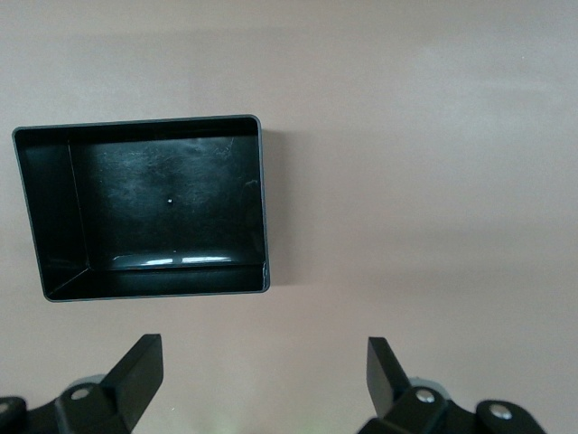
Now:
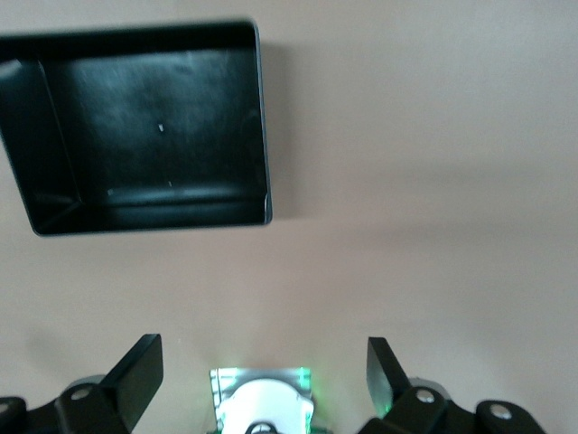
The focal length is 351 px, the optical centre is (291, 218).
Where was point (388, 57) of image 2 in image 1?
[372, 142]
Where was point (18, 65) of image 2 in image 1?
[50, 148]
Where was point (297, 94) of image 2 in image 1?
[293, 173]
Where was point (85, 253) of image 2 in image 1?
[88, 318]
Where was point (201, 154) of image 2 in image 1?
[205, 224]
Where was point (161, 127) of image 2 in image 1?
[170, 201]
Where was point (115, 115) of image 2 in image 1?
[129, 189]
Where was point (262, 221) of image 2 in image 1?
[260, 288]
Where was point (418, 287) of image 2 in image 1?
[411, 353]
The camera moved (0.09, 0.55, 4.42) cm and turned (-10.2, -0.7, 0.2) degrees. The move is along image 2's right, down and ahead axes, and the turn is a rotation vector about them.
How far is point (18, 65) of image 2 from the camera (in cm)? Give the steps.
Match in image 1: (50, 148)
Lens distortion: small
With the camera's turn undone = (50, 148) rotated by (10.2, 0.7, -0.2) degrees = (43, 82)
Parallax in x = 43 - 18 = 25 px
Pixels from centre = 43 - 291 = -248 px
Depth = (focal length * move right - pixels from centre * move ahead) / parallax = (351 * 0.09 - (-248) * 4.42) / 25 = (31.59 - (-1096.16)) / 25 = 1127.75 / 25 = 45.1 cm
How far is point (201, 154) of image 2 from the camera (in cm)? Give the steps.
Match in image 1: (205, 224)
Lens distortion: small
With the camera's turn undone = (205, 224) rotated by (10.2, 0.7, -0.2) degrees = (208, 161)
Parallax in x = 208 - 201 = 7 px, too small to triangulate
Depth: about 52.6 cm
